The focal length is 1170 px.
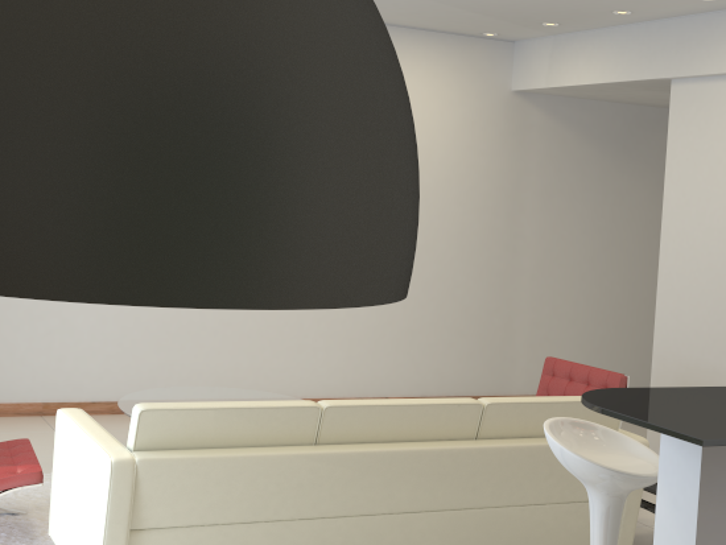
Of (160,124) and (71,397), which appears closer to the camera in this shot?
(160,124)

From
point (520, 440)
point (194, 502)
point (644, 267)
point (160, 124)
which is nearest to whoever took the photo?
point (160, 124)

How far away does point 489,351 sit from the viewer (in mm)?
10279

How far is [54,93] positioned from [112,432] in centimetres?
753

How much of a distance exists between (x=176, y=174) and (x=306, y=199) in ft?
0.40

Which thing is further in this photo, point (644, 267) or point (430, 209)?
point (644, 267)

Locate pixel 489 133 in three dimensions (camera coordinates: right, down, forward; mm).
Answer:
(1087, -1200, 10074)

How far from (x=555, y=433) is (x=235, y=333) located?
5133mm

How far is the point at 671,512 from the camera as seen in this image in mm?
3879

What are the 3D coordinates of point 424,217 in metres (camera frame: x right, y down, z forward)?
(0.52, -0.47, 9.87)

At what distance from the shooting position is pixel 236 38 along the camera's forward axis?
99cm

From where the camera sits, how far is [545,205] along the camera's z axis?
10.4 meters

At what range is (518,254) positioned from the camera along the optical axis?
10324 mm

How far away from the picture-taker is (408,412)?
16.6 feet

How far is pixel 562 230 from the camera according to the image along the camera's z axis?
34.5 feet

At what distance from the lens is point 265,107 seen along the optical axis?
99cm

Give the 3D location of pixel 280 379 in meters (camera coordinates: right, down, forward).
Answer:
(-0.66, 0.85, 9.42)

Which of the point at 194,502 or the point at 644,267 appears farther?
the point at 644,267

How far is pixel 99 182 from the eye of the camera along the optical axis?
3.11ft

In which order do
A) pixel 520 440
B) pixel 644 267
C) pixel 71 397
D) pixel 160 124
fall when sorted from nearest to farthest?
1. pixel 160 124
2. pixel 520 440
3. pixel 71 397
4. pixel 644 267

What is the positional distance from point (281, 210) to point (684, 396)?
3121 millimetres

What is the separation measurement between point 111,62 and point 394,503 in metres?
4.26

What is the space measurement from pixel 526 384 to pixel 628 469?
629 cm
